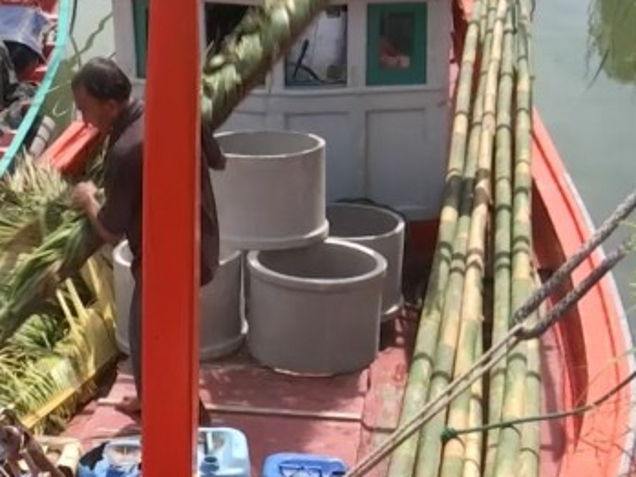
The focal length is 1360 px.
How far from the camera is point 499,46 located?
984 cm

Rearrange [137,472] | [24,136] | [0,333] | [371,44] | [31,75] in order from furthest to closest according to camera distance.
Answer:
[31,75]
[24,136]
[371,44]
[0,333]
[137,472]

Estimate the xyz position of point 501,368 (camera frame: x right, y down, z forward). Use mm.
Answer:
(710, 506, 5429)

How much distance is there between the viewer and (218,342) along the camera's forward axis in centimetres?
589

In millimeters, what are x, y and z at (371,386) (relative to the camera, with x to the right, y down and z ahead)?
(226, 631, 5870)

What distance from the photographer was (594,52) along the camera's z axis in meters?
13.5

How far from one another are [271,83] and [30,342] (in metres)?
1.75

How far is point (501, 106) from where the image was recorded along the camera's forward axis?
27.1 feet

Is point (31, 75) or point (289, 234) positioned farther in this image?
point (31, 75)

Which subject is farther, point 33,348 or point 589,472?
point 33,348

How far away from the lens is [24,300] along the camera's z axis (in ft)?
16.3

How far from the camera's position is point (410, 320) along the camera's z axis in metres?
6.45

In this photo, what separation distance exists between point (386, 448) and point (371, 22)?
10.8 ft

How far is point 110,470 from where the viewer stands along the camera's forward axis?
431 centimetres

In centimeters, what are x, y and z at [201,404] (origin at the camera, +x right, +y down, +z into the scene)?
(-46, 67, 544)

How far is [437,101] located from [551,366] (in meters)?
1.50

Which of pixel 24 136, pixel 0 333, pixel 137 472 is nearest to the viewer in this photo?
pixel 137 472

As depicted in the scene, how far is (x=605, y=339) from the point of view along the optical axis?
5.48 meters

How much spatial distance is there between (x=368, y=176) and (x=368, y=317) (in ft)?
4.02

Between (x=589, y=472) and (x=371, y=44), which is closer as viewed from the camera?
(x=589, y=472)

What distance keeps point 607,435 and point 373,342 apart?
129 cm

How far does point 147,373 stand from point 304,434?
2.60 metres

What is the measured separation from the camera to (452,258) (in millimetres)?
6203
